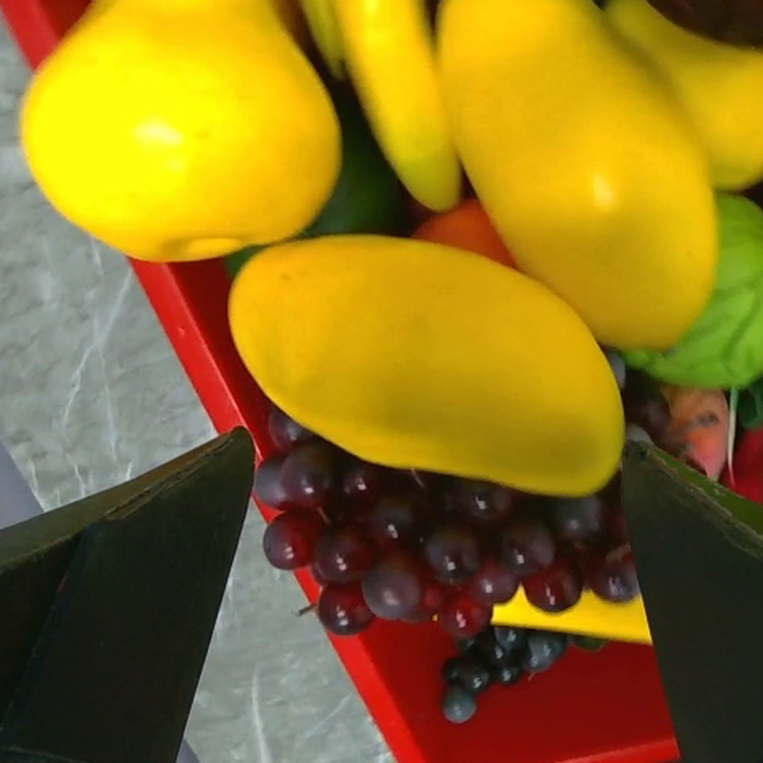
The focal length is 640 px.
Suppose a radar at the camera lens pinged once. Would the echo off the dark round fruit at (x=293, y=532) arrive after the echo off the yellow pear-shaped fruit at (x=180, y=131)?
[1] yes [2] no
1
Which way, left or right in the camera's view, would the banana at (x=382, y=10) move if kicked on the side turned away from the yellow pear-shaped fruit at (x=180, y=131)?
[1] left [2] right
1
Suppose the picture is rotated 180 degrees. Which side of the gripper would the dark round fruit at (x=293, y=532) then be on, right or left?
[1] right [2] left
1
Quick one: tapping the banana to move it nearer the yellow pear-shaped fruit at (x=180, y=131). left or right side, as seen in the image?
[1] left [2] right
2
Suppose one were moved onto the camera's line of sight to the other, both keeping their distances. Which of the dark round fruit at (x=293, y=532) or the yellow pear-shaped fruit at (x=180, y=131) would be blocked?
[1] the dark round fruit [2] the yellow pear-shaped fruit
1
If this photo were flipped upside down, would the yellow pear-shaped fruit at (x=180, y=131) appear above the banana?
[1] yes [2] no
1
